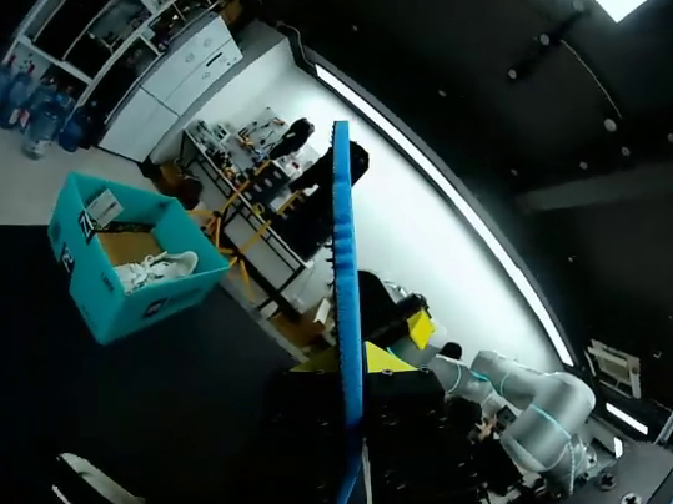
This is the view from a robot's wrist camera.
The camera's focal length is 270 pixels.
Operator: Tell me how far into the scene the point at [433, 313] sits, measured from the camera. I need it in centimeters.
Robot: 326.0 cm
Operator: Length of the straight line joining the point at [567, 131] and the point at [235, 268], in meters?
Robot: 3.550 m
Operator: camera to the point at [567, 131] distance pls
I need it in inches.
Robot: 57.5 in
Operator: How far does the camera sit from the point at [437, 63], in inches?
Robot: 85.8 in
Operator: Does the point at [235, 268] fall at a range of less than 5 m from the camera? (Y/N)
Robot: Y
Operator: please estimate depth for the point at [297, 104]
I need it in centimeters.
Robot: 321.8 cm
